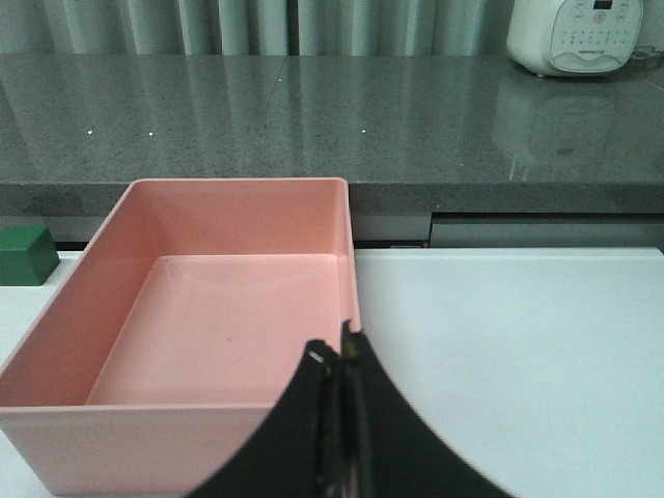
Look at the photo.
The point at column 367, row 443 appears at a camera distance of 7 centimetres.
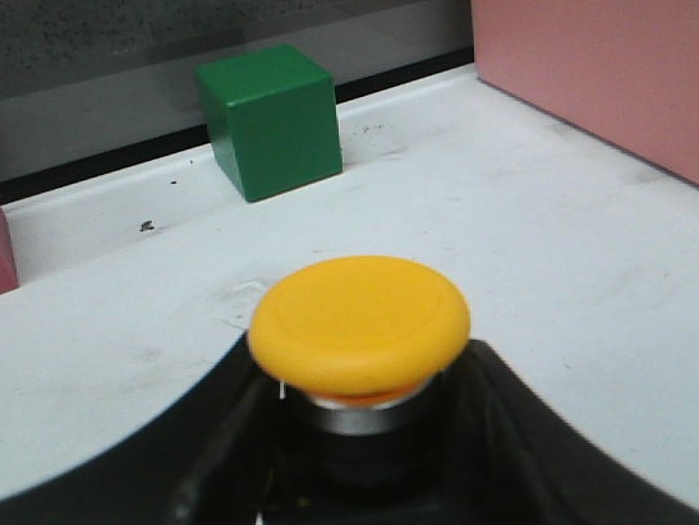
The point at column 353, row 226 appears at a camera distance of 26 centimetres.
